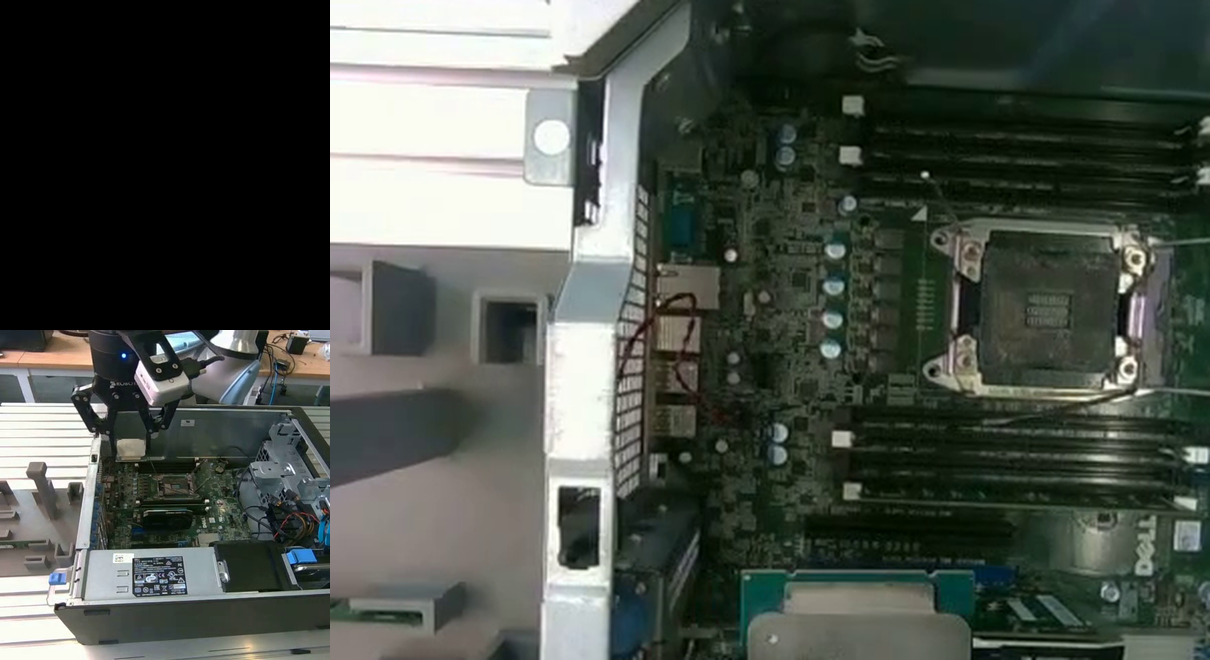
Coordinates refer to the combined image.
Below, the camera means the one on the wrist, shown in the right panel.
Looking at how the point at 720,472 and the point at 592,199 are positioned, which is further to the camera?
the point at 720,472

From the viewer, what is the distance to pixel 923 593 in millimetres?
147

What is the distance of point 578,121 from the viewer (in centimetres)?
20.9

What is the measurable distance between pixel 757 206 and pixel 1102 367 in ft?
0.536

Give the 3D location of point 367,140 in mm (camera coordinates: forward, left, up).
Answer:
(366, 178, 84)

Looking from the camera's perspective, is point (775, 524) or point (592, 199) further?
point (775, 524)

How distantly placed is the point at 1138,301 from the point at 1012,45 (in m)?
0.119

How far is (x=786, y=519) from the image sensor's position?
340mm

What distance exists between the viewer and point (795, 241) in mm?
343

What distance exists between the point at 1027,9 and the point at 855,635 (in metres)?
0.213

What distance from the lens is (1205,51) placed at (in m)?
0.287

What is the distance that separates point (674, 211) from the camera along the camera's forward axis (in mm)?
335

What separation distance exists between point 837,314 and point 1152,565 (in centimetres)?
17.8

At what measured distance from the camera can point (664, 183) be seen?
325 mm

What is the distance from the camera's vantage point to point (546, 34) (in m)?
0.364

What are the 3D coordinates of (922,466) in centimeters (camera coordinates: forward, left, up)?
(33.4, -6.5, -5.8)

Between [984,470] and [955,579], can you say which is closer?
[955,579]
